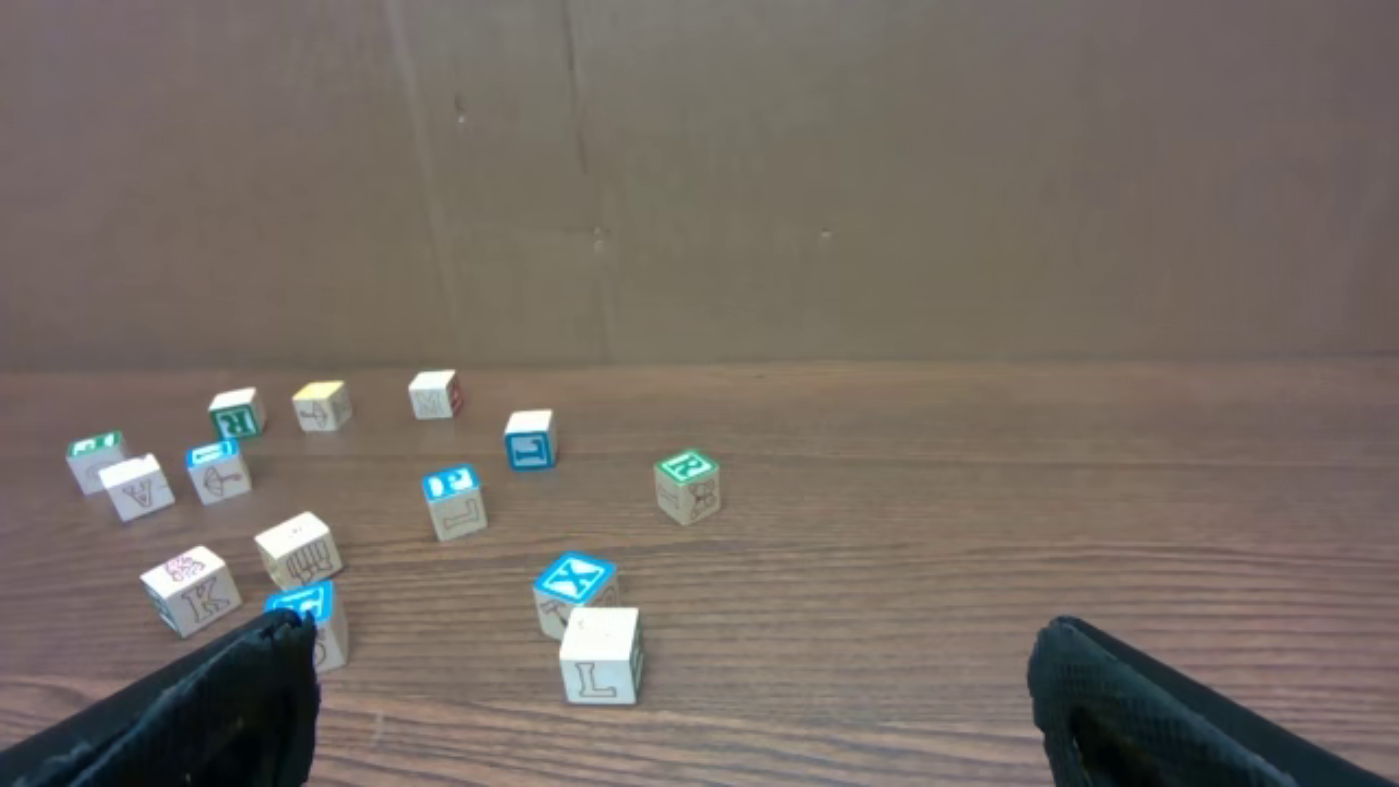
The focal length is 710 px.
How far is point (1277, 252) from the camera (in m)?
0.54
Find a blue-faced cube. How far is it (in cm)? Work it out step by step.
Pixel: (575, 582)
Opposite edges: (538, 611), (613, 565)
Apparent span = sqrt((613 - 538)^2 + (611 - 565)^2) = 88 px
Actual span ≈ 4.1 cm
Distance = focal length * actual span / apparent span = 710 * 4.1 / 88 = 33.1 cm
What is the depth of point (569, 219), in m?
0.60
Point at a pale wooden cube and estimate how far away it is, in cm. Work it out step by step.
Pixel: (191, 589)
Opposite edges: (175, 558), (210, 621)
Apparent span = sqrt((210 - 175)^2 + (621 - 558)^2) = 72 px
Actual span ≈ 3.8 cm
Distance = focal length * actual span / apparent span = 710 * 3.8 / 72 = 37.5 cm
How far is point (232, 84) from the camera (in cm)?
59.5
